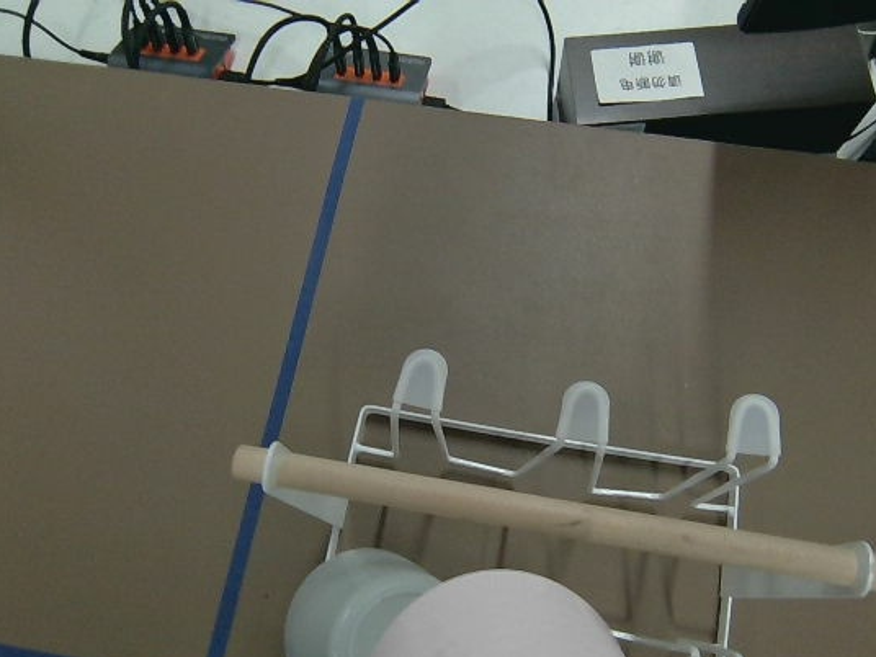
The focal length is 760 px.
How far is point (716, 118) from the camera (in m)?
0.569
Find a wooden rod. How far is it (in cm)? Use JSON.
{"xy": [628, 530], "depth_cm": 27.6}
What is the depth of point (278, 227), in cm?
50.6
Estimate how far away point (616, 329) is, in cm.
48.2
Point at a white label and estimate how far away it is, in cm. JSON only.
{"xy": [652, 72], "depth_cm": 57.5}
